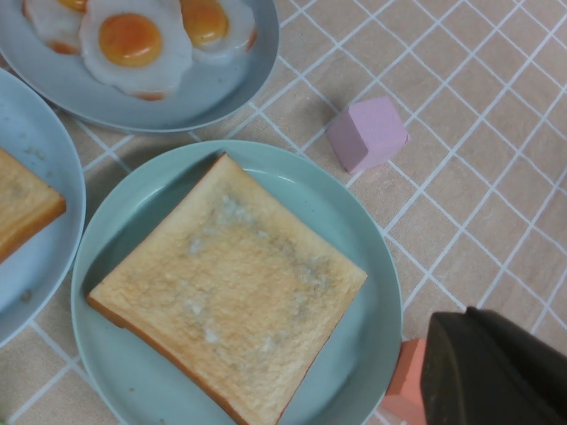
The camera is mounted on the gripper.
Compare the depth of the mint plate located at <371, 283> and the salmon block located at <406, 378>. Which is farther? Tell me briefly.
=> The mint plate, by depth.
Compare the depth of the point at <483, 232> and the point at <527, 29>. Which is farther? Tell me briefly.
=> The point at <527, 29>, by depth.
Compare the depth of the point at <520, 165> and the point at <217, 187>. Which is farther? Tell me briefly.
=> The point at <520, 165>, by depth.
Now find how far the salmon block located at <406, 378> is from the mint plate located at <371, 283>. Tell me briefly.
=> It's about 2.6 inches.
